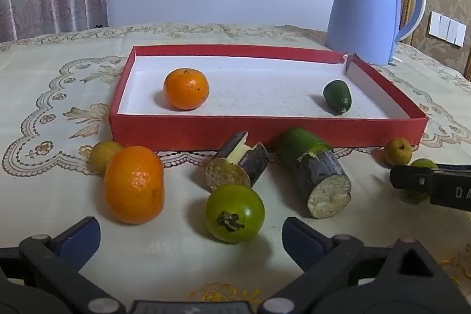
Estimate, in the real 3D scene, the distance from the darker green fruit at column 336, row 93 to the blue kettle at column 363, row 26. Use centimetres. 29.9
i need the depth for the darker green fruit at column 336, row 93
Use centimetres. 29.4
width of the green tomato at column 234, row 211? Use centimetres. 3.3
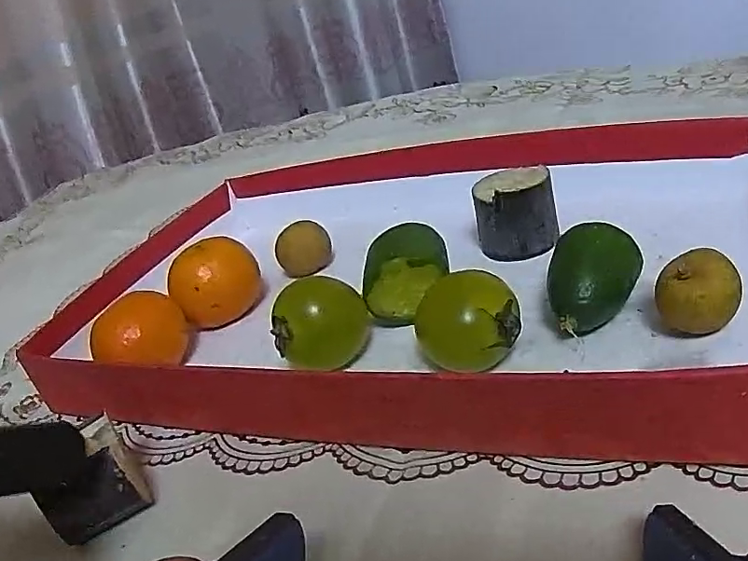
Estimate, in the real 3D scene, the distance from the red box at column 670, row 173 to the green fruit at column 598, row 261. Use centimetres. 11.0
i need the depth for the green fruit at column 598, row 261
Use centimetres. 23.1
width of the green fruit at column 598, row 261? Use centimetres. 2.9
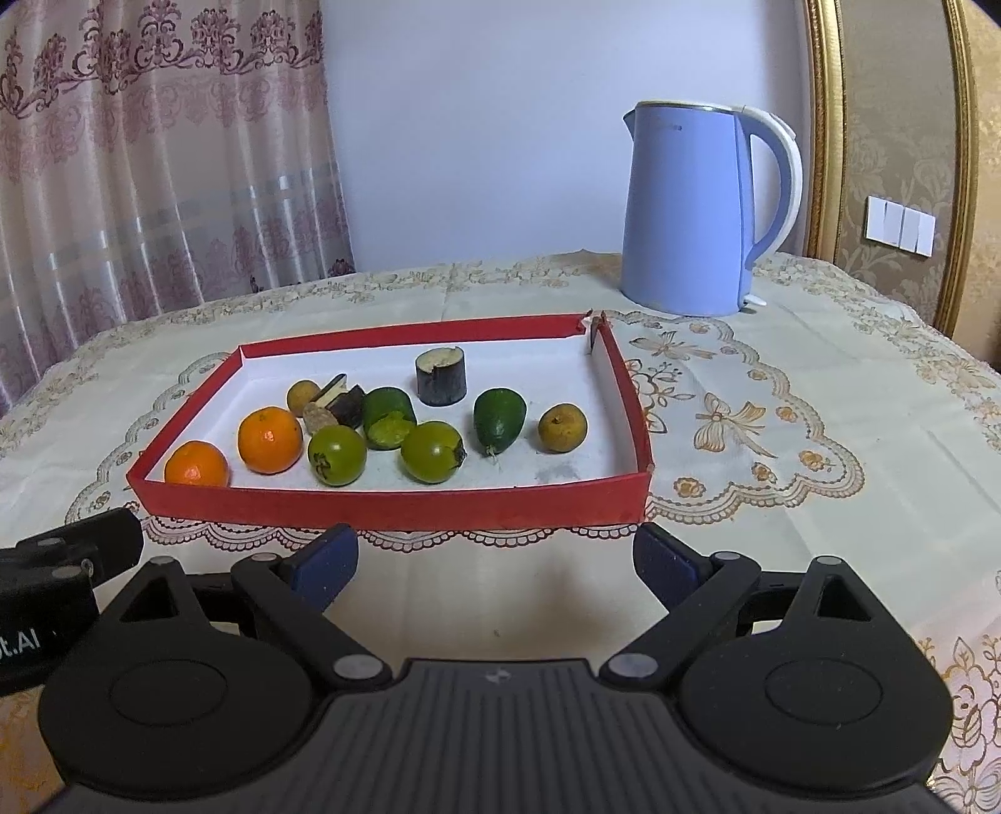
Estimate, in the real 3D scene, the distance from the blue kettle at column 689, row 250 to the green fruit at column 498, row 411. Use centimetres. 29.7
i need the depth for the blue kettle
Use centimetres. 42.6
